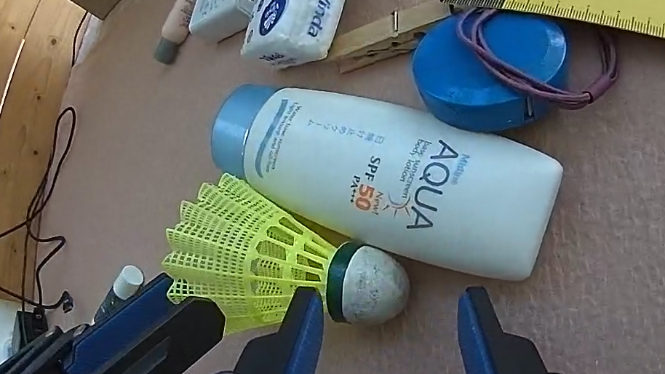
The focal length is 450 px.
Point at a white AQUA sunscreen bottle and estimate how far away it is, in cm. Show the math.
Location: (394, 189)
Opposite edges: (369, 243), (412, 109)
Span in the image = √((412 - 369)² + (243 - 109)²) = 141 px
True span ≈ 4.5 cm
Depth = focal length · true span / span in the image = 450 · 4.5 / 141 = 14.4 cm
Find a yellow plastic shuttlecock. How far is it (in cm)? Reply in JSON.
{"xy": [255, 255], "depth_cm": 14.0}
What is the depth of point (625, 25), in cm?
11.6
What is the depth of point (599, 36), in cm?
12.9
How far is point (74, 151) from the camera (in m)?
0.402
